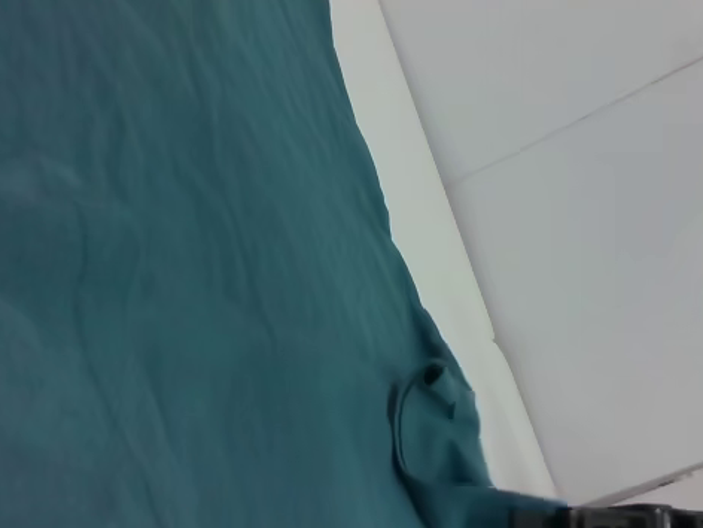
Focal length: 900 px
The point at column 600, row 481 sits 848 millimeters from the camera.
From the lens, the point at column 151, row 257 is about 347 millimeters away.
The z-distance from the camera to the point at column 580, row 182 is 942 millimeters.
